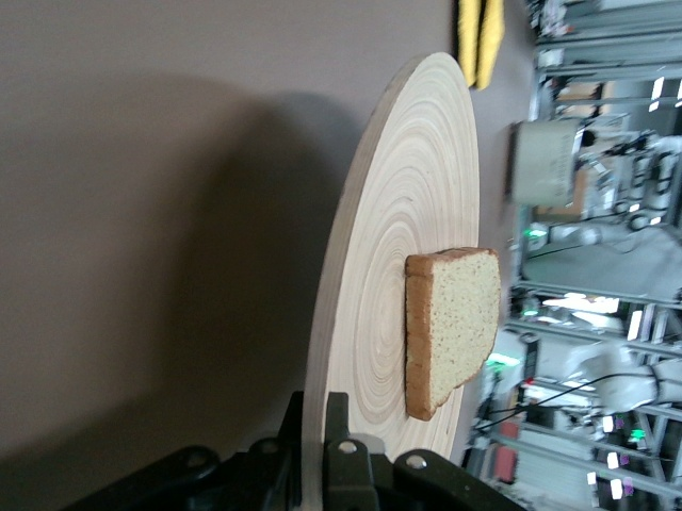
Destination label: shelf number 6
Determine whether the point at (240, 230) is positioned at a distance of less than 9 centimetres from the camera. Return a boolean.
false
the depth at the point at (278, 111), in centimetres? A rough figure will do. Tell me briefly.
22 centimetres.
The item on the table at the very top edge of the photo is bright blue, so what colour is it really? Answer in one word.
Yellow
How far is the point at (450, 238) from me, looking through this camera, in centimetres? A rough figure will do. Tell me briefly.
About 31 centimetres from the camera.
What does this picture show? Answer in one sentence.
A black robot gripper holds a round wooden board with a slice of bread on it above a table, with a cluttered workspace in the background.
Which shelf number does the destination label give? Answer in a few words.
Shelf number 6
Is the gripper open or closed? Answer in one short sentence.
The gripper is closed on the edge of what it is holding.
Depth reading at the plate at (415, 191), in centimetres? A rough figure will do. Answer in a sentence.
It's about 24 centimetres away.
